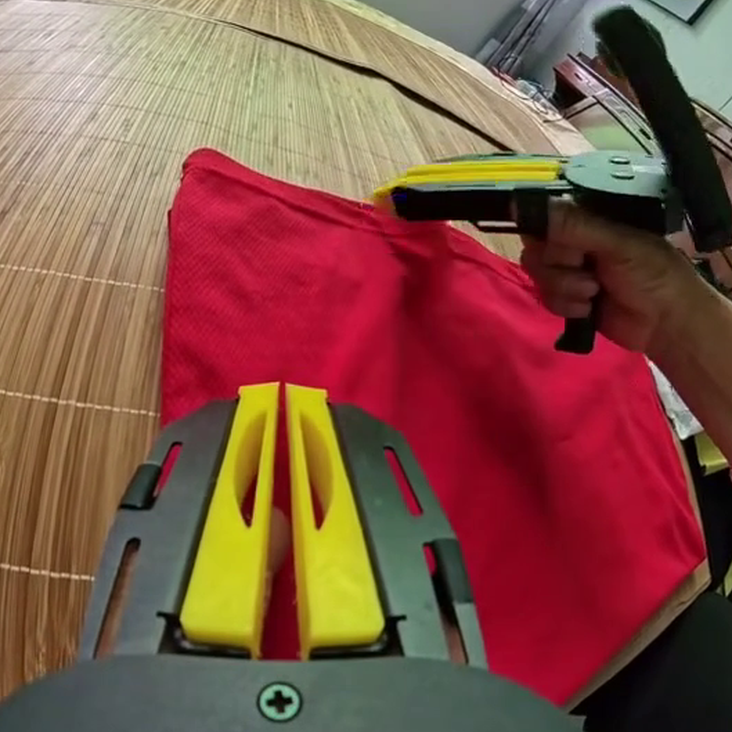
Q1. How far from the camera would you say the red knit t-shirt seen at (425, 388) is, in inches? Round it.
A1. 13 in

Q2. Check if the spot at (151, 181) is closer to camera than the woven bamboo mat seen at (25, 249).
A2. No

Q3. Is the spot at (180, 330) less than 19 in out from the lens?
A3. Yes

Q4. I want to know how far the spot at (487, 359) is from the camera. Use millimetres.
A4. 390 mm

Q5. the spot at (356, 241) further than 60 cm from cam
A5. No

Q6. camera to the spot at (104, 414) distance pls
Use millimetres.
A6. 188 mm

